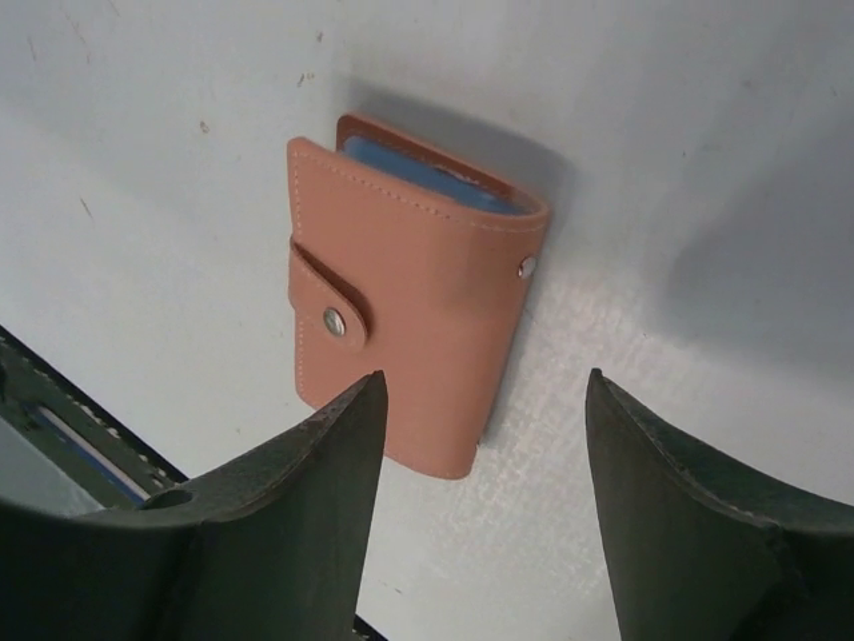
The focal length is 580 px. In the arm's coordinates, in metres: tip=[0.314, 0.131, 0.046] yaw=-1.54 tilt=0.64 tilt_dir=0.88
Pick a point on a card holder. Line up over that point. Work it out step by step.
Card holder: at (412, 263)
Where the gripper would land: (540, 329)
Gap right in the picture ≈ -0.029 m
Gap up in the picture ≈ 0.024 m
Picture right, in the arm's axes = (cos(yaw), sin(yaw)) = (cos(-1.54), sin(-1.54)) = (0.031, -1.000)
Picture up, in the arm's axes = (-sin(yaw), cos(yaw)) = (1.000, 0.031)
Move = gap right · picture right + gap up · picture up = -0.029 · (0.031, -1.000) + 0.024 · (1.000, 0.031) = (0.023, 0.030) m
Target = tip + move = (0.314, 0.131) + (0.023, 0.030) = (0.337, 0.161) m
Distance to move = √(0.023² + 0.030²) = 0.038 m
Lined up already (within 0.02 m)? 0.038 ≥ 0.02, so no
